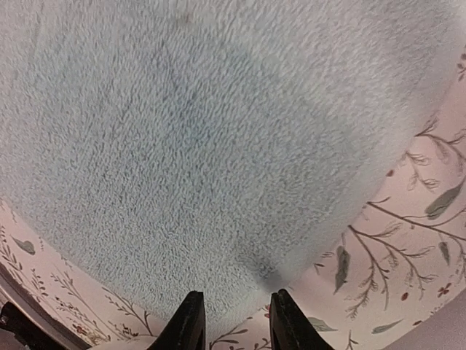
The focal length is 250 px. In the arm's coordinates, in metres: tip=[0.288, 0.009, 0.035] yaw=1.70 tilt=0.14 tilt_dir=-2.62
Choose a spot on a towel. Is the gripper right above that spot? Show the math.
Towel: pixel (193, 145)
Spot straight below the gripper: (239, 260)
Offset right in the picture ≈ -0.019 m
Offset up in the picture ≈ 0.059 m
Picture right, in the arm's axes = (cos(yaw), sin(yaw)) = (cos(1.70), sin(1.70)) = (-0.129, 0.992)
Picture up, in the arm's axes = (-sin(yaw), cos(yaw)) = (-0.992, -0.129)
Move = offset right * picture right + offset up * picture up = -0.019 * (-0.129, 0.992) + 0.059 * (-0.992, -0.129) = (-0.056, -0.026) m
Goal = tip + move = (0.288, 0.009) + (-0.056, -0.026) = (0.232, -0.017) m
Length of the move = sqrt((-0.056)^2 + (-0.026)^2) = 0.062 m
Lined up (within 0.02 m)? 0.062 >= 0.02, so no
